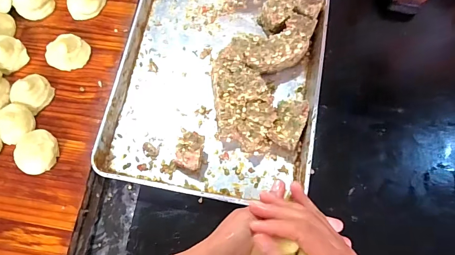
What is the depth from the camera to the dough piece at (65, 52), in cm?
66.6
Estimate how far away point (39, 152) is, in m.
0.584
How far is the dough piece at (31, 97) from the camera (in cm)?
63.9
